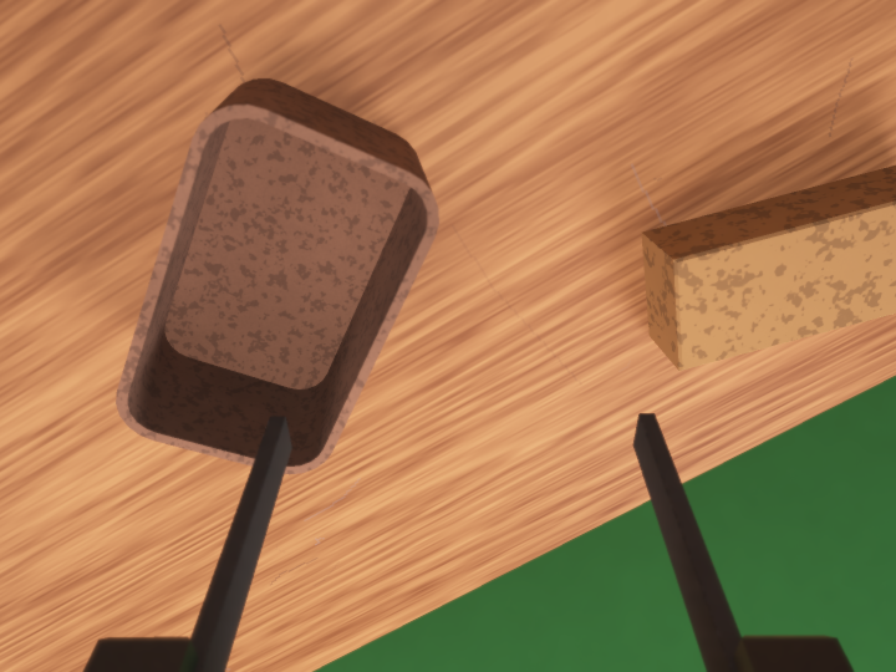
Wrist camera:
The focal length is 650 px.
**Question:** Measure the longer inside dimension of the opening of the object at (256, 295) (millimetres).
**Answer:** 84 mm.

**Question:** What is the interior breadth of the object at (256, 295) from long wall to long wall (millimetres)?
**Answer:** 50 mm.

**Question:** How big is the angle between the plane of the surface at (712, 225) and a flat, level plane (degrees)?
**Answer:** 90°.

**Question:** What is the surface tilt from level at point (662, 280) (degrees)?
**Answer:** 90°.

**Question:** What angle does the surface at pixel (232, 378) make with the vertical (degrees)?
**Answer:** 0°.

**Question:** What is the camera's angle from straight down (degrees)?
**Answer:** 30°.

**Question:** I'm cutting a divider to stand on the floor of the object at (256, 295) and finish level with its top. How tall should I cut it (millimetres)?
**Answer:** 38 mm.

